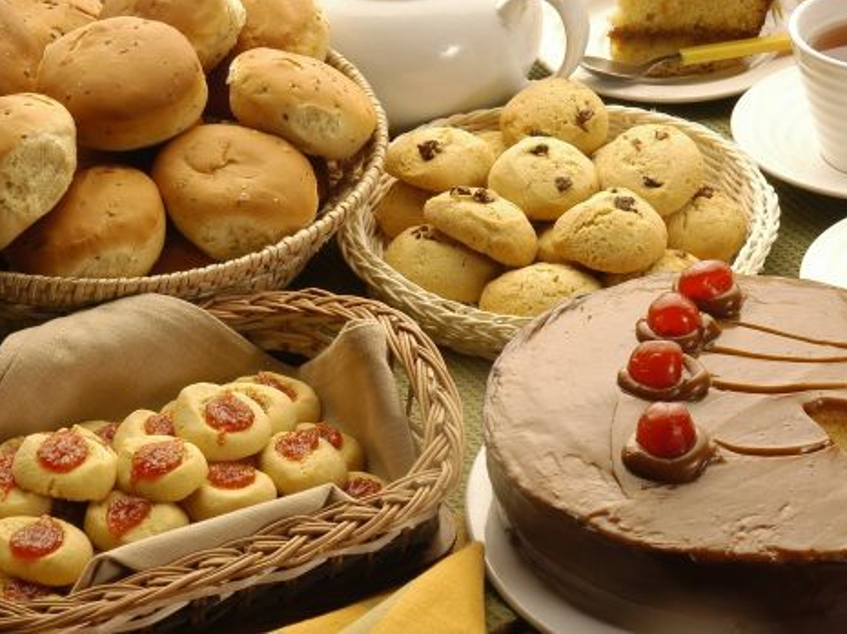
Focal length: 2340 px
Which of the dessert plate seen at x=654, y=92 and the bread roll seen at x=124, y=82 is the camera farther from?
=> dessert plate
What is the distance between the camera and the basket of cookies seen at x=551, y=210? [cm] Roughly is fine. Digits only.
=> 122
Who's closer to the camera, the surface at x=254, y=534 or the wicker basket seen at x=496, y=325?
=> surface at x=254, y=534
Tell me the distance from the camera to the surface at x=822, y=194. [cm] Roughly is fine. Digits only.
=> 129
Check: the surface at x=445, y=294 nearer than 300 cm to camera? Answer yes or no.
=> yes
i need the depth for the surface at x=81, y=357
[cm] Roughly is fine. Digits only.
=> 111
